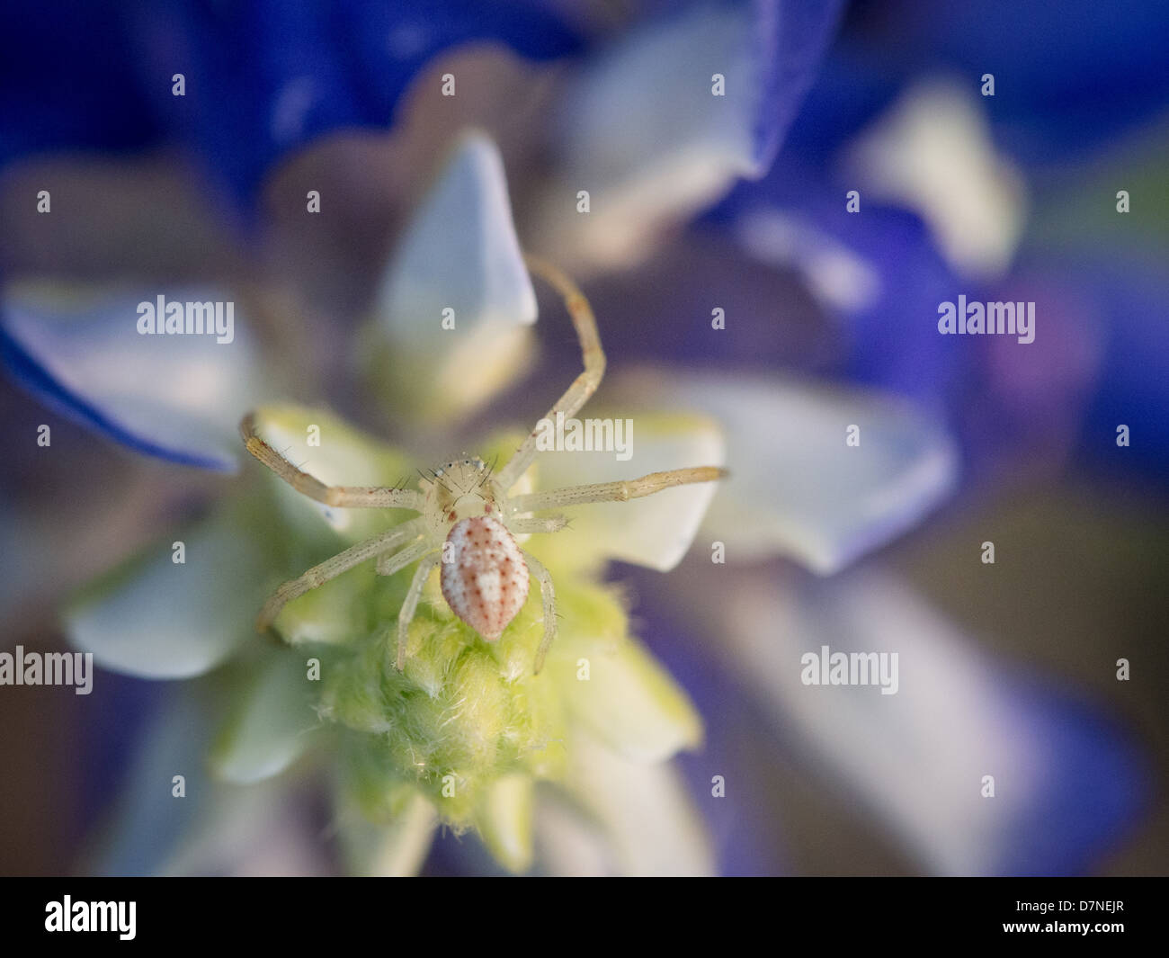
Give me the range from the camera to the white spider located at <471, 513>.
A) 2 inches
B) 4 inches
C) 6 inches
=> A
